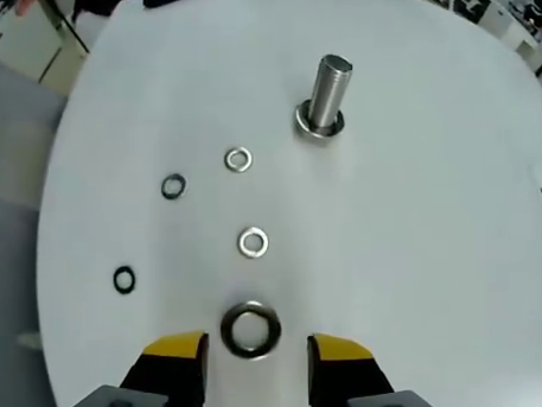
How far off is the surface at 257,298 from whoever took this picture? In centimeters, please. 14.2 centimeters.
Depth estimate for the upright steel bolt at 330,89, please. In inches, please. 5.4 inches.
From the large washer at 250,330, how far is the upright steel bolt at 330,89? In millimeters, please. 150 millimeters.
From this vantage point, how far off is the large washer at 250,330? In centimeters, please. 13.4 centimeters.
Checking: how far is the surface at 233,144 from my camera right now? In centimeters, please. 17.8 centimeters.
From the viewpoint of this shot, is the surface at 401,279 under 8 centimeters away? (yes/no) No.
